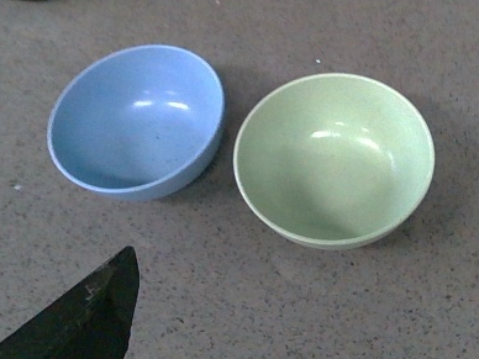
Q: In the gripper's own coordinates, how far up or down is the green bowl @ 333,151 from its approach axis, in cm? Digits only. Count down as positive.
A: 12.6
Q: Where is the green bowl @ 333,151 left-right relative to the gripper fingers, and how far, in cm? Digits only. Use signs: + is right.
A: 2.6
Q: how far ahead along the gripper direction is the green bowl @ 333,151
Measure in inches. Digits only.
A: 10.3
